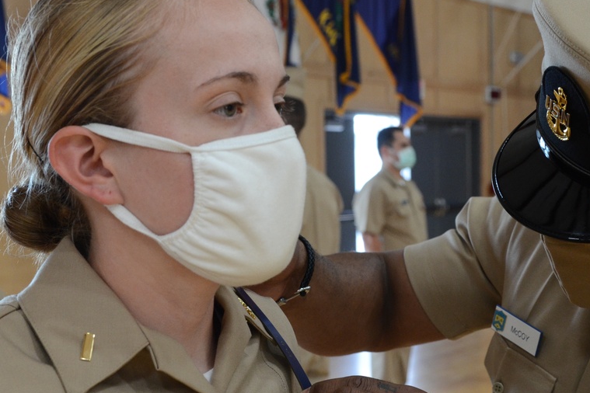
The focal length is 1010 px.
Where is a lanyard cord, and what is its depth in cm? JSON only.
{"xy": [276, 339], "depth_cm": 82.0}
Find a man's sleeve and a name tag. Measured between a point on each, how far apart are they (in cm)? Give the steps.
Man's sleeve: pixel (462, 269), depth ≈ 101.6 cm
Name tag: pixel (516, 331), depth ≈ 95.8 cm
Gap in the image plane ≈ 7.3 cm
Depth gap = 101.6 - 95.8 = 5.8 cm
Straight-line distance = √(gap in the image plane² + depth gap²) = √(7.3² + 5.8²) = 9.3 cm
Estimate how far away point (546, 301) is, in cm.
94.9
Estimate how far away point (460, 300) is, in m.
1.011
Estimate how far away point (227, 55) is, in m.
0.719
